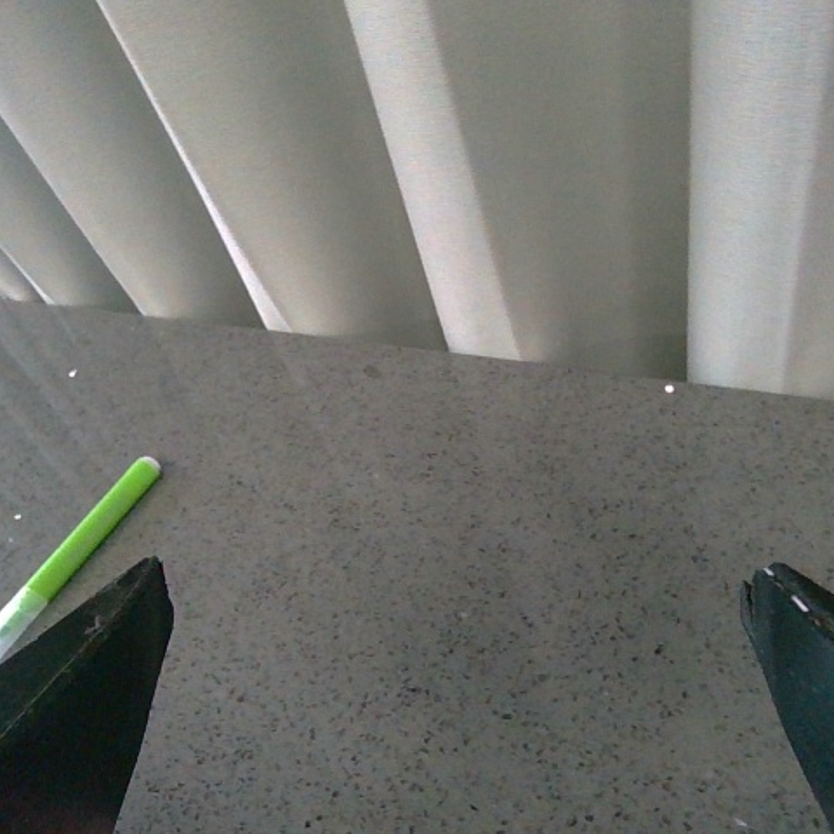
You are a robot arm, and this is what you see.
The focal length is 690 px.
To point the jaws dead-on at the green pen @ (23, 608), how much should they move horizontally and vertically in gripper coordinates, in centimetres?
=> left 20.0 cm, then down 19.4 cm
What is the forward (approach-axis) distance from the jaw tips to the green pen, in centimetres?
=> about 18.8 cm
